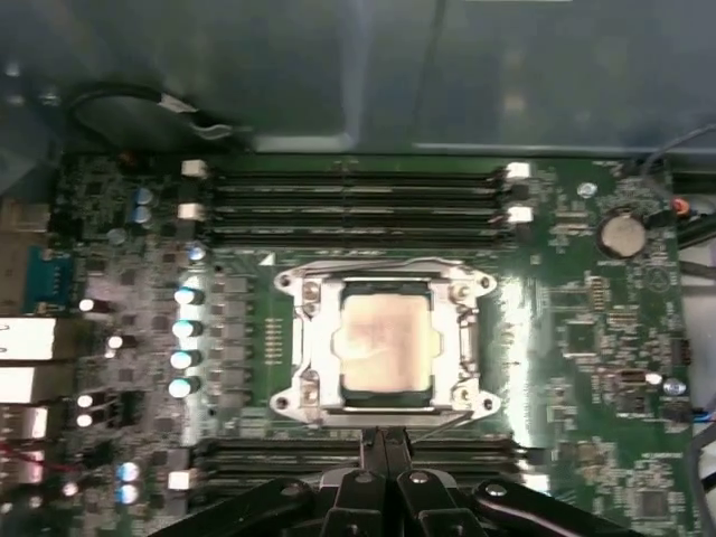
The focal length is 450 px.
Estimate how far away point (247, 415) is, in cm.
20.2
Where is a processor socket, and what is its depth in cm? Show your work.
Pixel: (386, 327)
Edge pixels: (293, 342), (476, 342)
Apparent size = 476 − 293 = 183 px
Real size ≈ 8.3 cm
Distance = focal length × real size / apparent size = 450 × 8.3 / 183 = 20.4 cm
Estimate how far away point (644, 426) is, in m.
0.203
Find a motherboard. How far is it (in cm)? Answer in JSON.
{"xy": [260, 308], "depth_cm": 20.8}
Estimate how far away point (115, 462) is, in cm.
19.8
